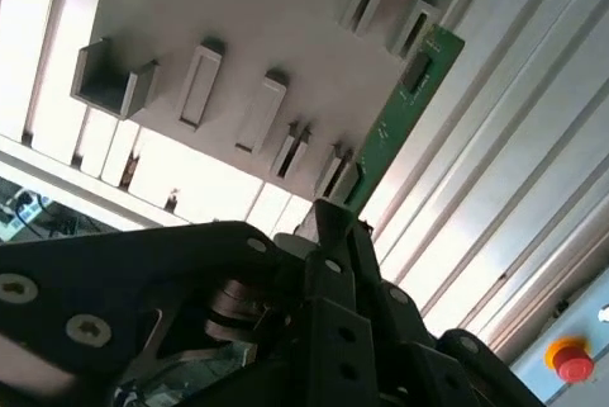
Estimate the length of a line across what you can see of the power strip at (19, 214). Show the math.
Actual size: about 7.6 cm
Edge pixels: (7, 201), (28, 223)
Size in pixels = sqrt((28 - 7)^2 + (223 - 201)^2) = 30 px
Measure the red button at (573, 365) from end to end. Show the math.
Actual size: about 3.1 cm
Edge pixels: (561, 349), (584, 379)
Size in pixels = sqrt((584 - 561)^2 + (379 - 349)^2) = 38 px
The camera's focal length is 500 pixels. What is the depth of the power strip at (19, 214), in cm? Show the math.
Depth = focal length * actual size / size in pixels = 500 * 7.6 / 30 = 126.7 cm
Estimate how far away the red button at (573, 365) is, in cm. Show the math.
Depth = focal length * actual size / size in pixels = 500 * 3.1 / 38 = 40.8 cm
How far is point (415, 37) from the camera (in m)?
0.31
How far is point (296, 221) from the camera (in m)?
0.41
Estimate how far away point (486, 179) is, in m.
0.39
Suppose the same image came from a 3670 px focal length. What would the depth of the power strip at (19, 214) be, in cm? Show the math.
Depth = focal length * actual size / size in pixels = 3670 * 7.6 / 30 = 929.7 cm
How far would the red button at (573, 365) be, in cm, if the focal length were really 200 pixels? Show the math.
Depth = focal length * actual size / size in pixels = 200 * 3.1 / 38 = 16.3 cm
